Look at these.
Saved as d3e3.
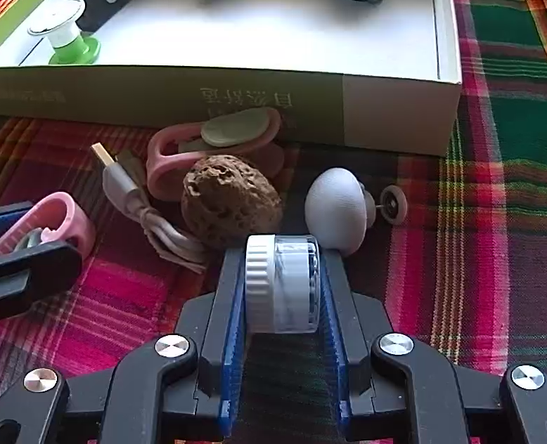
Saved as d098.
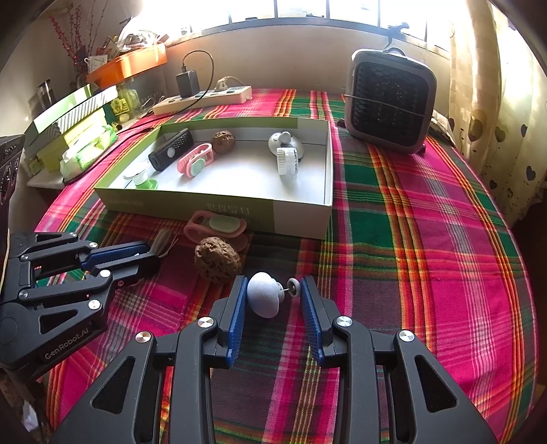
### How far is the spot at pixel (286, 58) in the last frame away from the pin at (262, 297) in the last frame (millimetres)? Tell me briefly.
It's about 596 mm.

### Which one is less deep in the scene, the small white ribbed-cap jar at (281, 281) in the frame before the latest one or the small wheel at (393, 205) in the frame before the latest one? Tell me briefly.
The small white ribbed-cap jar is closest.

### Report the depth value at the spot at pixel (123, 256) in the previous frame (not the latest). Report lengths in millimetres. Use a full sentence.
The spot at pixel (123, 256) in the previous frame (not the latest) sits about 144 mm away.

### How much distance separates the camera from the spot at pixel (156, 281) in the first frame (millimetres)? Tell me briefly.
Maybe 137 mm.

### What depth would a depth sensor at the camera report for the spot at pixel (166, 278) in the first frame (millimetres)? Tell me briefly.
Estimated at 137 mm.

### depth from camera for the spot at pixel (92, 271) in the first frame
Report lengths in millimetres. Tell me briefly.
It's about 142 mm away.

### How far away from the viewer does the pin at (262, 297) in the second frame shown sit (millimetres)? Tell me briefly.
Depth: 102 mm.

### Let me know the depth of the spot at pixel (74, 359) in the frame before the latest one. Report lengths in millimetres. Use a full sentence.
The camera is 126 mm from the spot at pixel (74, 359) in the frame before the latest one.

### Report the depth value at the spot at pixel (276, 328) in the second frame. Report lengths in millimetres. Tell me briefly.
The depth is 114 mm.

